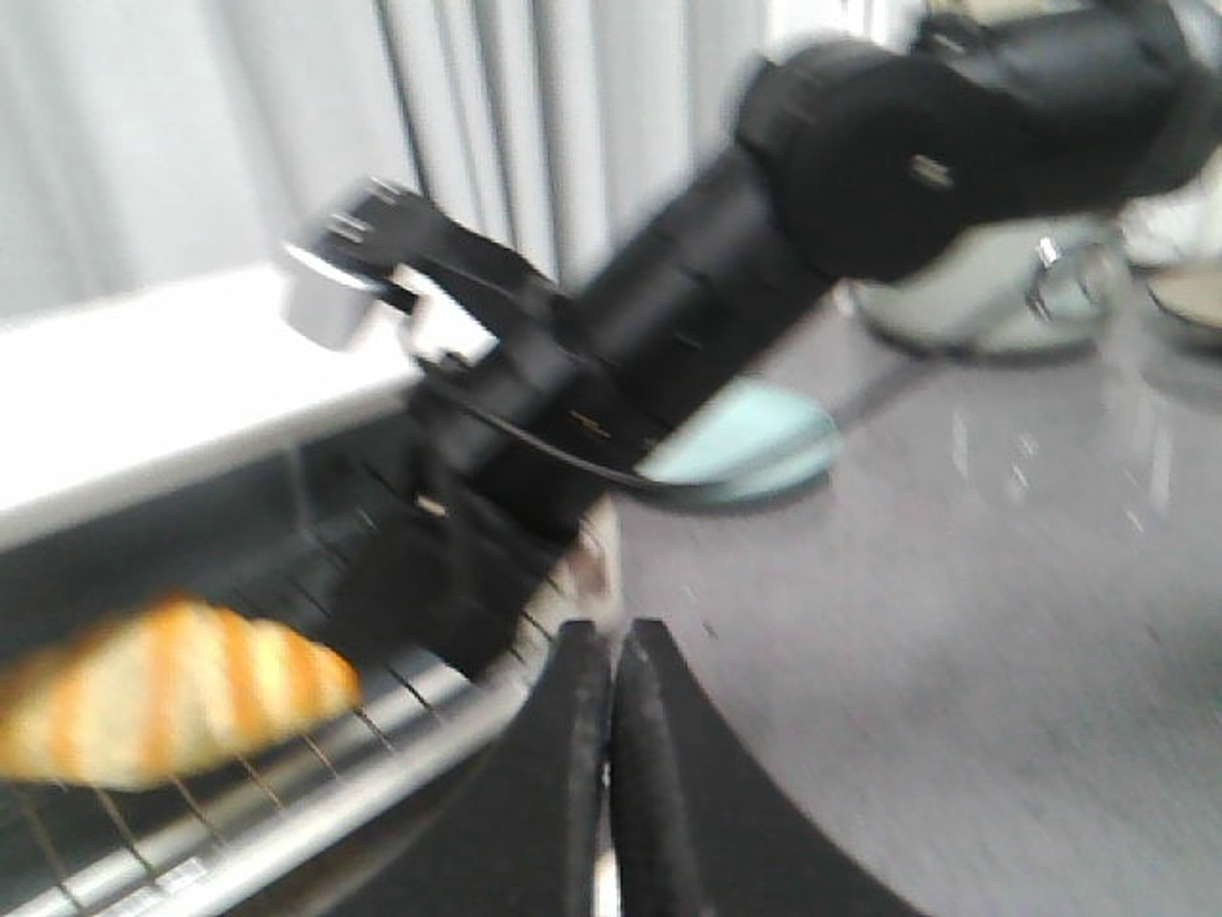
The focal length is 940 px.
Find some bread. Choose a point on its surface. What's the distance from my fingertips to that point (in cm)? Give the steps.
Where the fingertips would meet: pixel (608, 688), depth ≈ 11.6 cm
Bread: pixel (163, 692), depth ≈ 33.9 cm
Forward = object depth - fingertip depth = 33.9 - 11.6 = 22.3 cm
Right of the fingertips ≈ -16.0 cm
Down from the fingertips ≈ 6.4 cm
Straight-line distance = √(forward² + right² + down²) = √(22.3² + (-16.0)² + 6.4²) = 28.2 cm
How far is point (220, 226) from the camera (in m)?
0.609
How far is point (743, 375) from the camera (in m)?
0.252
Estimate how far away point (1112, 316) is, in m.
0.898
